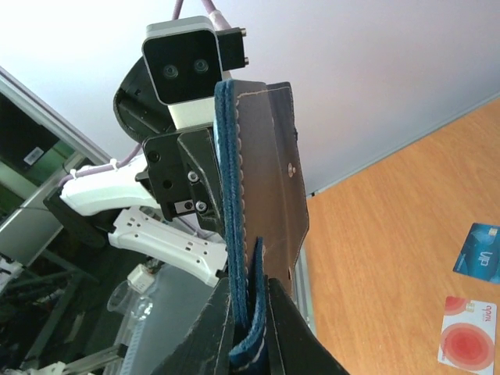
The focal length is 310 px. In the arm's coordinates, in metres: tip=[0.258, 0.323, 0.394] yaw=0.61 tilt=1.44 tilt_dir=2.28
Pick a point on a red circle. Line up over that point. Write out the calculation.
Red circle: at (467, 347)
Where the gripper would land: below the image
Gap right in the image ≈ 0.043 m
Gap up in the image ≈ 0.128 m
Image right, in the arm's axes = (cos(yaw), sin(yaw)) = (cos(0.61), sin(0.61)) = (0.820, 0.573)
Image up, in the arm's axes = (-sin(yaw), cos(yaw)) = (-0.573, 0.820)
Move = gap right · image right + gap up · image up = 0.043 · (0.820, 0.573) + 0.128 · (-0.573, 0.820) = (-0.038, 0.130) m
Goal = tip + move = (0.258, 0.323) + (-0.038, 0.130) = (0.220, 0.453) m
Length of the move = √((-0.038)² + 0.130²) = 0.135 m
Lined up before the move (within 0.02 m)? 0.135 ≥ 0.02, so no
